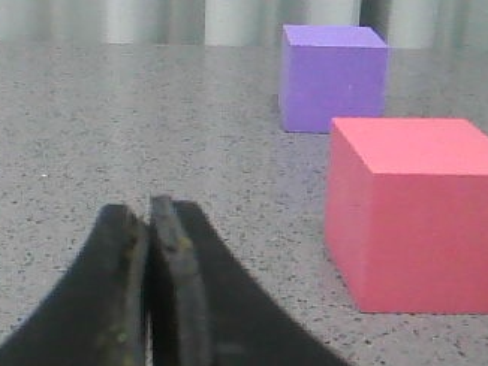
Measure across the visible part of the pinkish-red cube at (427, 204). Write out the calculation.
Real size ≈ 8.3 cm
Opposite edges: (425, 311), (430, 118)
Size in pixels = √((430 − 425)² + (311 − 118)²) = 193 px
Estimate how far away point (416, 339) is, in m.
0.28
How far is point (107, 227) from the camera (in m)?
0.11
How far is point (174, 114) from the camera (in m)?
0.52
